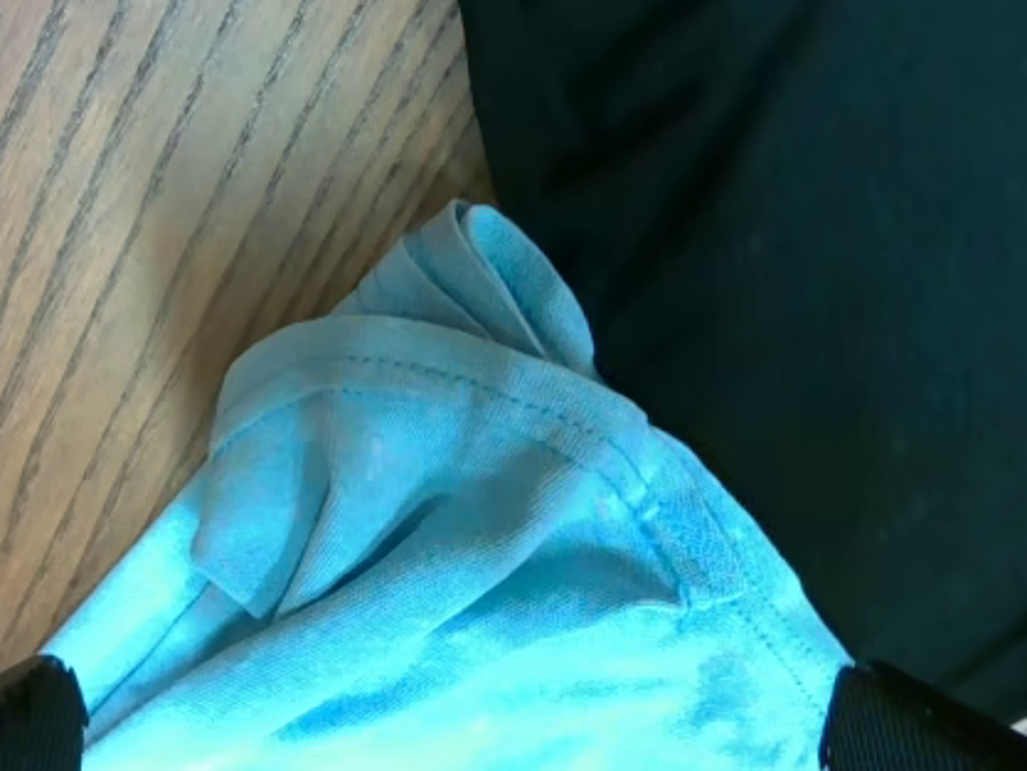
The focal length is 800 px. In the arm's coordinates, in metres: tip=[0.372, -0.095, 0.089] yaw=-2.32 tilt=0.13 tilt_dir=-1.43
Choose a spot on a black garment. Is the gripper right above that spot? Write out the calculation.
Black garment: pixel (873, 178)
Spot straight below the gripper: (426, 473)
Gap right in the picture ≈ 0.097 m
Gap up in the picture ≈ 0.056 m
Picture right, in the arm's axes = (cos(yaw), sin(yaw)) = (cos(-2.32), sin(-2.32)) = (-0.681, -0.732)
Picture up, in the arm's axes = (-sin(yaw), cos(yaw)) = (0.732, -0.681)
Move = gap right · picture right + gap up · picture up = 0.097 · (-0.681, -0.732) + 0.056 · (0.732, -0.681) = (-0.025, -0.109) m
Goal = tip + move = (0.372, -0.095) + (-0.025, -0.109) = (0.347, -0.204) m
Length of the move = √((-0.025)² + (-0.109)²) = 0.112 m
Lined up (within 0.02 m)? 0.112 ≥ 0.02, so no
